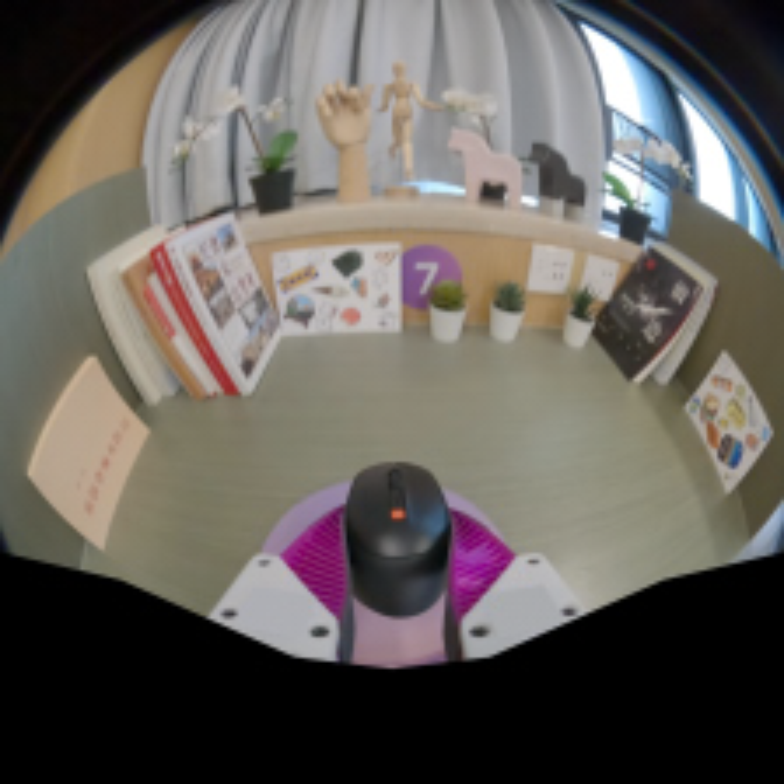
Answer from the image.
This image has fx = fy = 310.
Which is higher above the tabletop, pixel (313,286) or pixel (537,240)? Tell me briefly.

It's pixel (537,240).

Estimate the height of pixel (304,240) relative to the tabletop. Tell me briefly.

It's 6.5 in up.

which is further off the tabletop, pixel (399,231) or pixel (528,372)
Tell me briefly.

It's pixel (399,231).

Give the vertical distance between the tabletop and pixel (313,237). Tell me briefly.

Its height is 6.6 in.

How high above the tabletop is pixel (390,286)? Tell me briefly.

Its height is 3.2 in.

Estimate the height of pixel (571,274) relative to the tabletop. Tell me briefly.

It's 4.7 in up.

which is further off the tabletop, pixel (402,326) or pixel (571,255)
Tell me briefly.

Pixel (571,255) is higher.

